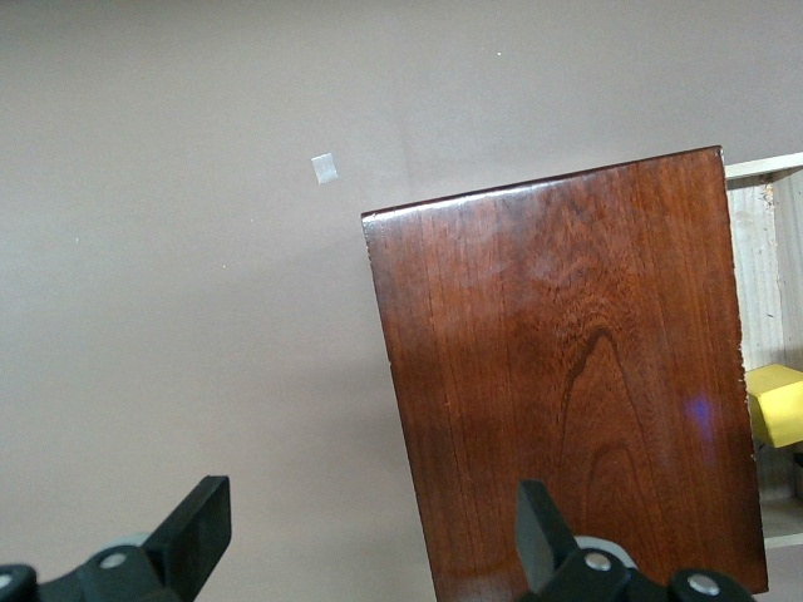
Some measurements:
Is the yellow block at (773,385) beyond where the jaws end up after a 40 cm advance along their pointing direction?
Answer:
no
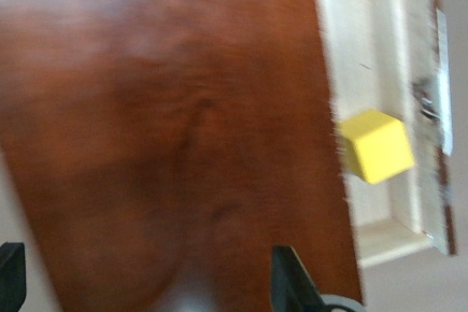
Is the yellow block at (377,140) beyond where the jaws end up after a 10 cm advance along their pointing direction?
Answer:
yes
